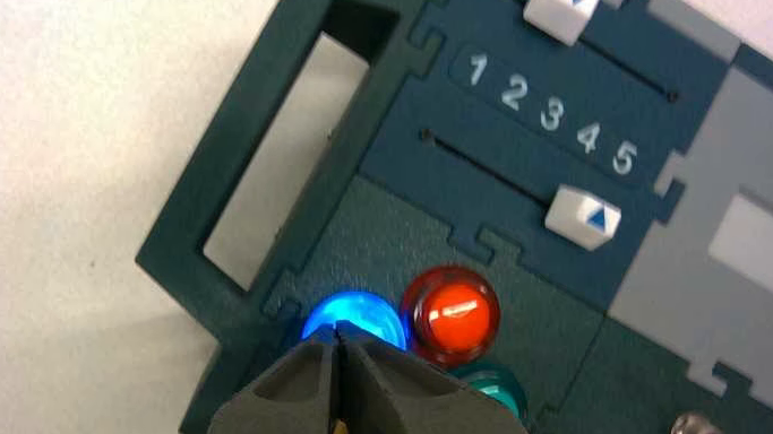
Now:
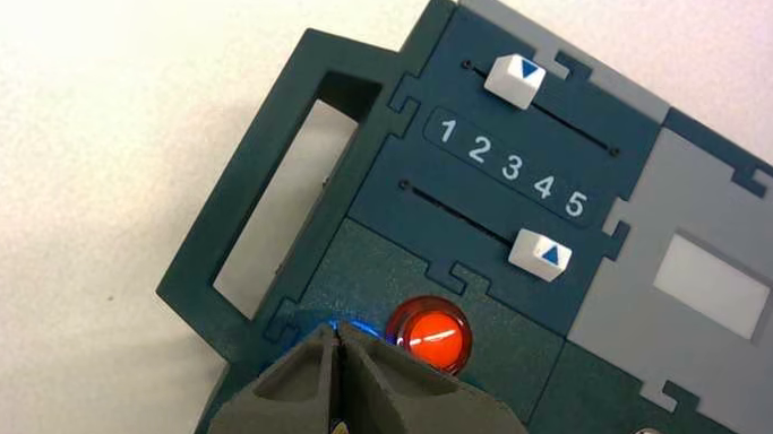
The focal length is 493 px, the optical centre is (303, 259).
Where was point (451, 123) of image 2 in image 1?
[481, 62]
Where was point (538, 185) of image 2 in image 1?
[581, 137]
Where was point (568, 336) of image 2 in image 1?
[609, 311]
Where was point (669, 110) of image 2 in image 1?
[740, 45]
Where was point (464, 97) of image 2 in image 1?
[498, 30]
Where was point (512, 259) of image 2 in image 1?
[548, 223]
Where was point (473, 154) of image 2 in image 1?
[507, 99]
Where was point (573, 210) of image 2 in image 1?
[620, 167]
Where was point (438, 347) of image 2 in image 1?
[461, 324]
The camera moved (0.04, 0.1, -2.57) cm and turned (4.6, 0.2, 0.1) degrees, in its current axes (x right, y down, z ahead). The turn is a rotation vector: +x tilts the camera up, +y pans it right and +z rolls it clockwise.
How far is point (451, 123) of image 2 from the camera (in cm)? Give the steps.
In image 1: (481, 62)
Lens distortion: small
With the camera's turn undone = (481, 62) rotated by (-4.6, -0.2, -0.1) degrees = (474, 106)
Shift in x = 474 - 451 = 23 px
Pixels from centre = 474 - 303 = 171 px
Depth = (focal length × move right - pixels from centre × move ahead) / shift = (493 × 0.04 - 171 × (-2.57)) / 23 = (19.72 - (-439.47)) / 23 = 459.19 / 23 = 20.0 cm
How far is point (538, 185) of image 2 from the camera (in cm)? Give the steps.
In image 1: (581, 137)
Lens distortion: small
With the camera's turn undone = (581, 137) rotated by (-4.6, -0.2, -0.1) degrees = (574, 178)
Shift in x = 574 - 538 = 36 px
Pixels from centre = 574 - 303 = 271 px
Depth = (focal length × move right - pixels from centre × move ahead) / shift = (493 × 0.04 - 271 × (-2.57)) / 36 = (19.72 - (-696.47)) / 36 = 716.19 / 36 = 19.9 cm
